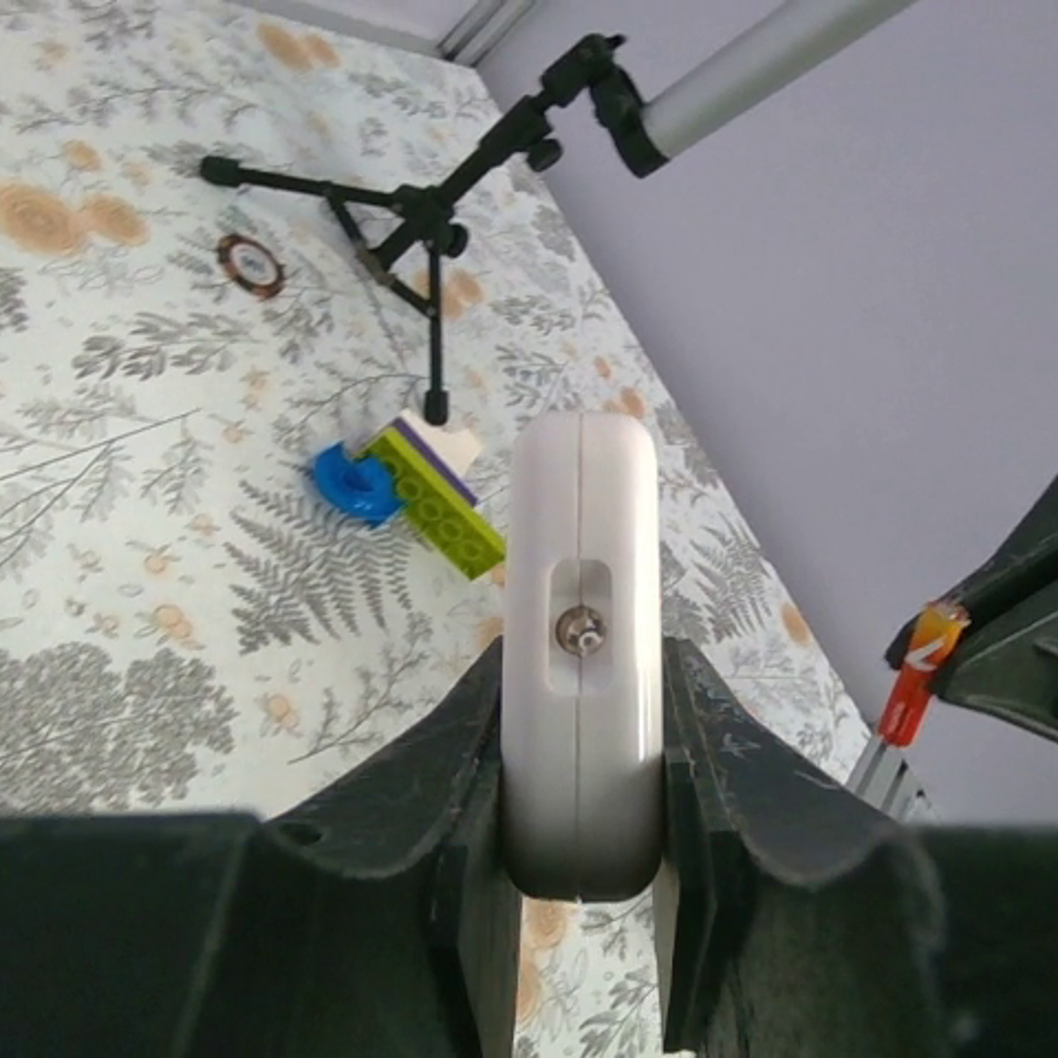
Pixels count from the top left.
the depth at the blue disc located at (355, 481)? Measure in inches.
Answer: From the viewpoint of this photo, the blue disc located at (355, 481) is 19.2 inches away.
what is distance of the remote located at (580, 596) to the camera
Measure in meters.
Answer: The camera sees the remote located at (580, 596) at a depth of 0.099 meters.
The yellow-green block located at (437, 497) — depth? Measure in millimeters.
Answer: The distance between the lens and the yellow-green block located at (437, 497) is 514 millimeters.
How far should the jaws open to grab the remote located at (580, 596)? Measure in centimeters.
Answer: A gripper closing on the remote located at (580, 596) needs an opening of about 1.7 centimeters.
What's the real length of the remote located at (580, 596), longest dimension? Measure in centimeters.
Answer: End to end, the remote located at (580, 596) spans about 5.2 centimeters.
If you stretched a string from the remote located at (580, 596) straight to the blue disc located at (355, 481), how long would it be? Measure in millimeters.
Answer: A string stretched from the remote located at (580, 596) to the blue disc located at (355, 481) would measure 412 millimeters.
